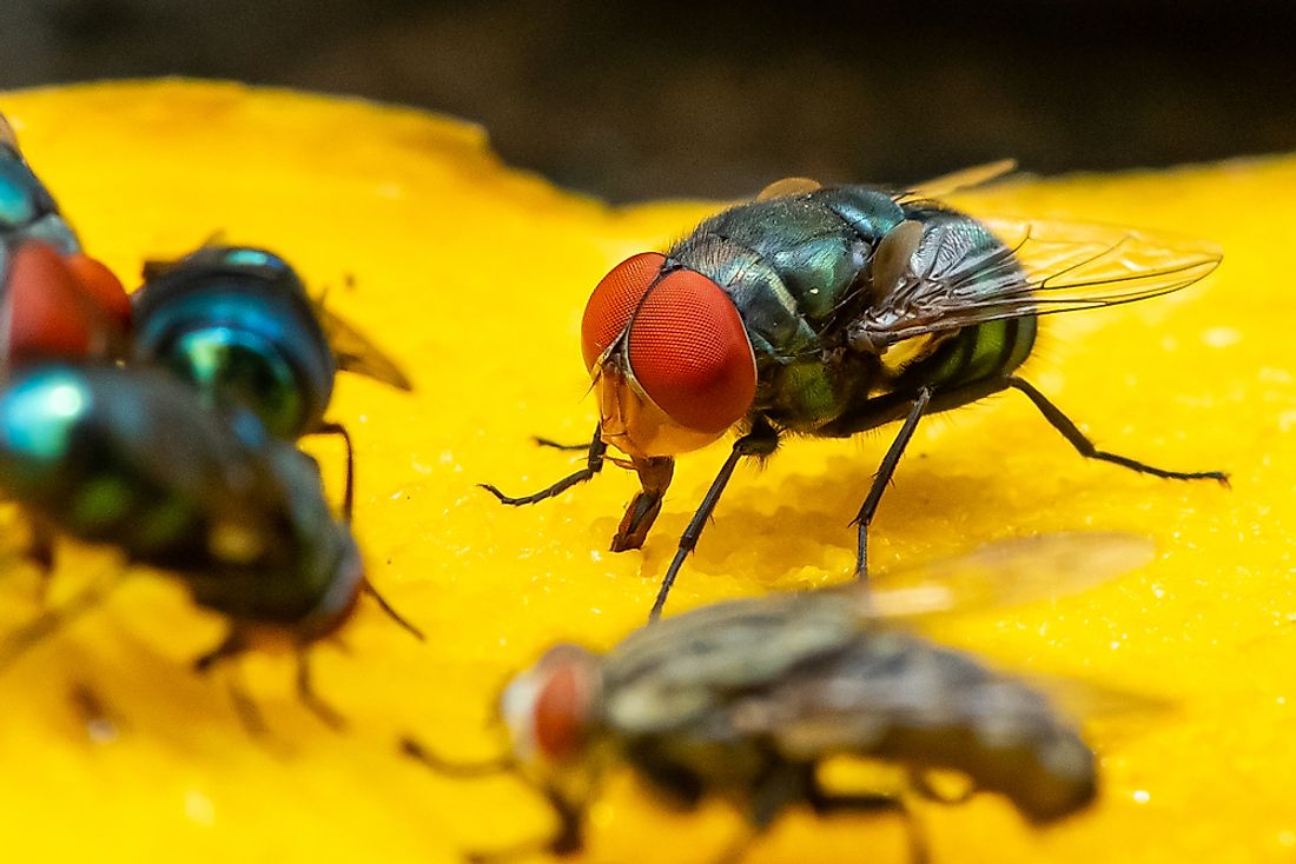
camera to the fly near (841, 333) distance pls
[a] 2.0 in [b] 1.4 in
[b]
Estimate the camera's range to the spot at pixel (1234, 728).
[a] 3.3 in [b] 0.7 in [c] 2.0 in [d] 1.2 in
[d]
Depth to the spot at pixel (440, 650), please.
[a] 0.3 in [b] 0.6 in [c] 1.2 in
[c]
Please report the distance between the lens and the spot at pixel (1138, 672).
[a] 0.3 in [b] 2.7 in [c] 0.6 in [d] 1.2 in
[d]
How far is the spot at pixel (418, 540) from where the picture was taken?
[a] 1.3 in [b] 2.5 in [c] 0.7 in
[a]
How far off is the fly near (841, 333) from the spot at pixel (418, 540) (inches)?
0.3 in.
